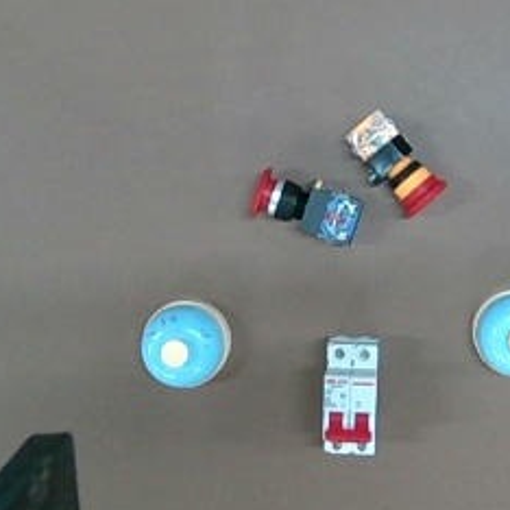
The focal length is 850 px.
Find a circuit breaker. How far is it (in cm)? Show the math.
Pixel: (354, 358)
Edges: (348, 454), (352, 339)
Apparent span = sqrt((352 - 348)**2 + (454 - 339)**2) = 115 px
True span ~ 7.7 cm
Distance = focal length * true span / apparent span = 850 * 7.7 / 115 = 56.9 cm
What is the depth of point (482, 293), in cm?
63.2
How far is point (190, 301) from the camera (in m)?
0.632
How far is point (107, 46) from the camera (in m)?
0.642
